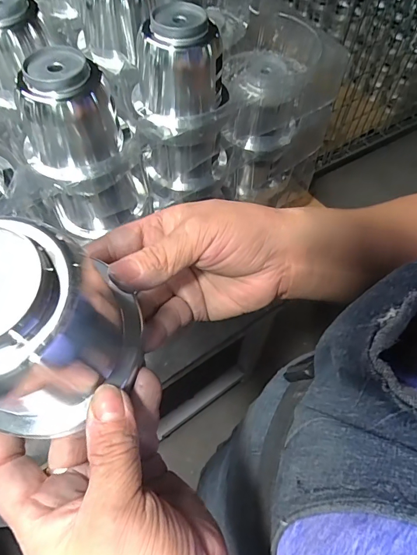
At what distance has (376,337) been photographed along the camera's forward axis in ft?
0.490

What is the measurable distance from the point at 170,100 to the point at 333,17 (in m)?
2.370

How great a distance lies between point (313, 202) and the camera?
61.9cm

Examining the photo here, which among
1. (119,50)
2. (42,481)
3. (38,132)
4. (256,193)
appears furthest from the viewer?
(256,193)

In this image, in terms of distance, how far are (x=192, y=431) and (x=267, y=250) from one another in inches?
41.87

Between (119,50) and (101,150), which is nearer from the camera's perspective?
(101,150)

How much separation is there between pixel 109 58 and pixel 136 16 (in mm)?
47

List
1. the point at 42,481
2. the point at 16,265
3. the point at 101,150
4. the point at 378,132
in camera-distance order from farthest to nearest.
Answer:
the point at 378,132 > the point at 101,150 > the point at 42,481 > the point at 16,265

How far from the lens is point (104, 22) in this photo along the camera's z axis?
0.369 m

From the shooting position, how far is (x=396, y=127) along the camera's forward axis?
192.8 centimetres

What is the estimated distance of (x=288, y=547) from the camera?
185 mm

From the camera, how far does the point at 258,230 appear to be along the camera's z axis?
20.9 centimetres

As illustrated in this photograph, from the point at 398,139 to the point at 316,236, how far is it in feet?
6.869

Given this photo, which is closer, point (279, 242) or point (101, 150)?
point (279, 242)

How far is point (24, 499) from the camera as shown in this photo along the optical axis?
0.164m

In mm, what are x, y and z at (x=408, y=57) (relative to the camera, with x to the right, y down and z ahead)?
(831, -916, 1607)

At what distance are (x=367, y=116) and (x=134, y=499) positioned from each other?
6.365ft

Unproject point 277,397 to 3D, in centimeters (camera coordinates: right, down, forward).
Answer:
(5.5, 9.6, 30.7)

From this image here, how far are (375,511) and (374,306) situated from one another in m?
0.094

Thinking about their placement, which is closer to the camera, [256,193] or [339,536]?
[339,536]

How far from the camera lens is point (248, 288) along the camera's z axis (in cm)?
22.2

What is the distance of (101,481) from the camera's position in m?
0.149

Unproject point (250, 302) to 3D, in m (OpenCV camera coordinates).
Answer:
(0.025, 0.015, 0.225)
